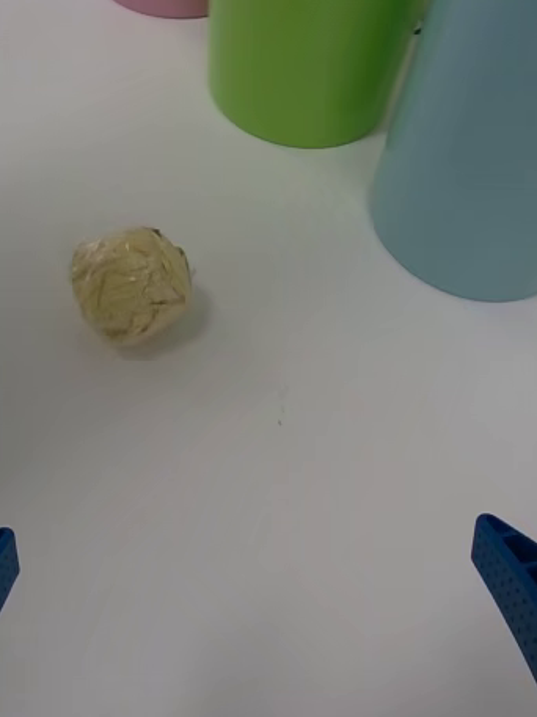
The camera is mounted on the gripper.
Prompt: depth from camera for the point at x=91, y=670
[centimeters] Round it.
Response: 29 cm

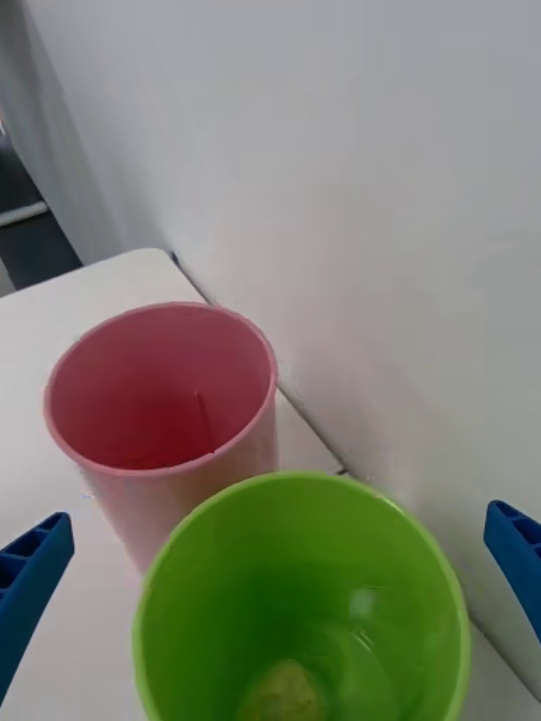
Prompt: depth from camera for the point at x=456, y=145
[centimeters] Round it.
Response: 30 cm

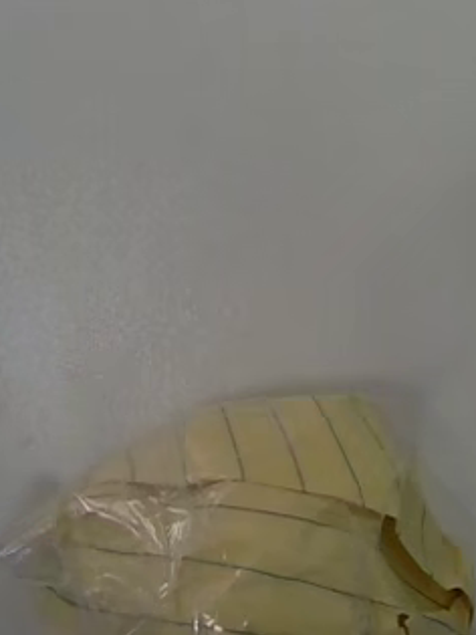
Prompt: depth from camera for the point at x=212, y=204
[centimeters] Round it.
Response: 16 cm

